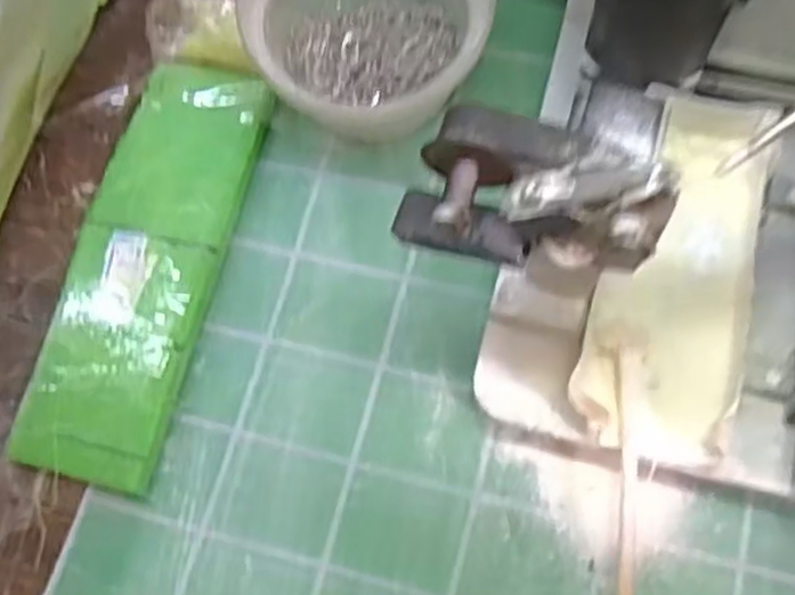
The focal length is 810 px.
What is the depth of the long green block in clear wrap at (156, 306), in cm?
33.1
